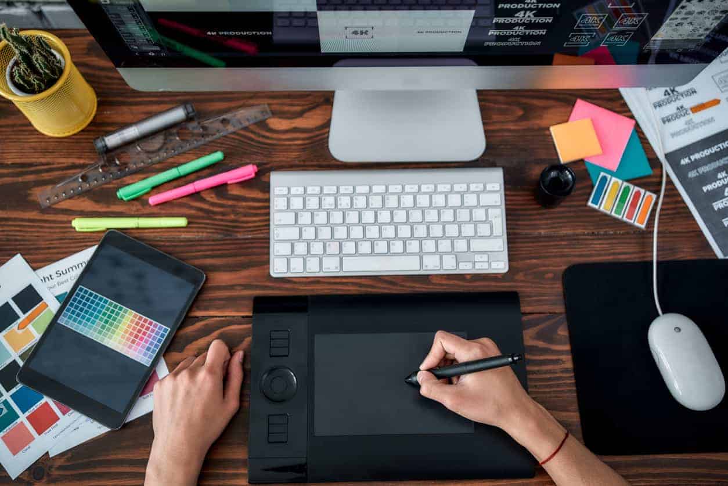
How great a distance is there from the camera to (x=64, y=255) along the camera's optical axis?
31.7 inches

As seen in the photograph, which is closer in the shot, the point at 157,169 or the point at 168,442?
the point at 168,442

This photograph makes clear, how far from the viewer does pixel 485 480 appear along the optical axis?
0.73 m

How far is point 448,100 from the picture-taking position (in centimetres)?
84

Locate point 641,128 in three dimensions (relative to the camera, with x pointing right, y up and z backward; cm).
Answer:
(46, 19, -87)

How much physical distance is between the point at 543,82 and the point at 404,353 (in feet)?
1.45

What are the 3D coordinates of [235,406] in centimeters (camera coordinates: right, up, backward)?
(-18, -23, -74)

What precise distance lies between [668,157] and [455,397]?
1.75ft

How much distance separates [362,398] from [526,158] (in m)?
0.46

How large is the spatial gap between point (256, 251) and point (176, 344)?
179 millimetres

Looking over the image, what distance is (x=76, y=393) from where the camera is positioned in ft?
2.43

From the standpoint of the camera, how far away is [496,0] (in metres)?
0.62

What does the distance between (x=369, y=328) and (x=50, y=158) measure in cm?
58

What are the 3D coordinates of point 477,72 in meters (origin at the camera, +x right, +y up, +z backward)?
(0.16, 0.24, -0.74)

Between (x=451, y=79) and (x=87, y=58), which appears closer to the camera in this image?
(x=451, y=79)

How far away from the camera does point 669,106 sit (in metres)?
0.87

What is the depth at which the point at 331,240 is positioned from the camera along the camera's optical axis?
79 cm

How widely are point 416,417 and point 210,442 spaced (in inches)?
11.3

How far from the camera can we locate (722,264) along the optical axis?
821 millimetres

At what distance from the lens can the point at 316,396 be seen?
0.74m

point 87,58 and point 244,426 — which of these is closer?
point 244,426
